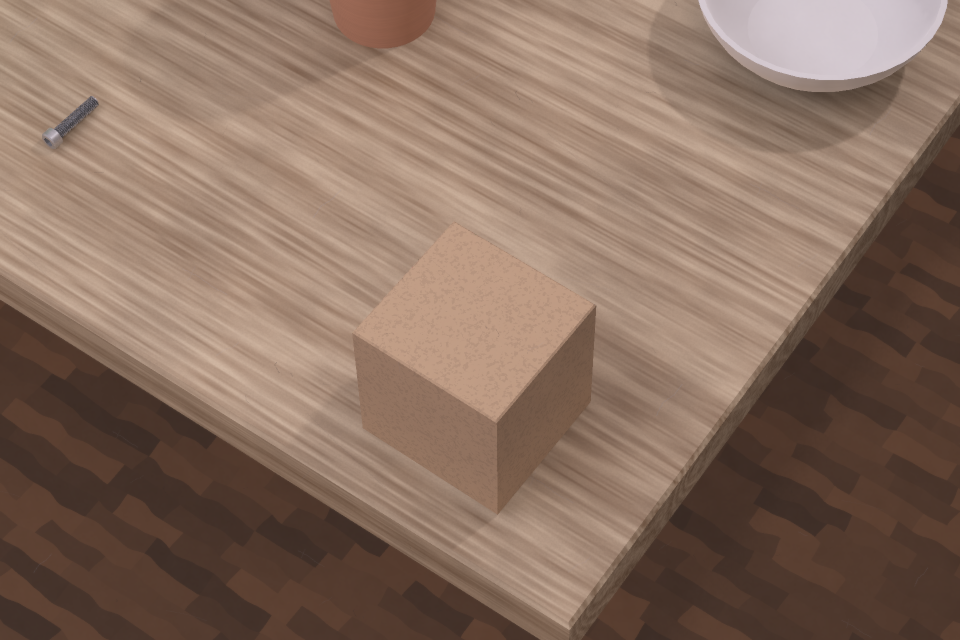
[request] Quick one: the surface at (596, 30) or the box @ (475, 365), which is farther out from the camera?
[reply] surface at (596, 30)
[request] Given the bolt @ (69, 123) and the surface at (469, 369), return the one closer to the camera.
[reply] surface at (469, 369)
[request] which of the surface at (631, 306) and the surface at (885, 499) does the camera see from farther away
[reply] surface at (885, 499)
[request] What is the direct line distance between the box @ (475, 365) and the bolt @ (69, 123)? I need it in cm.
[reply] 27.3
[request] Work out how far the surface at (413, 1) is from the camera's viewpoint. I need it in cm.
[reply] 102.7
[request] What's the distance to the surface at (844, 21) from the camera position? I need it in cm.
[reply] 105.3
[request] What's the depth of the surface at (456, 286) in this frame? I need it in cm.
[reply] 88.2
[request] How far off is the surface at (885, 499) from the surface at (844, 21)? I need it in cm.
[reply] 74.0
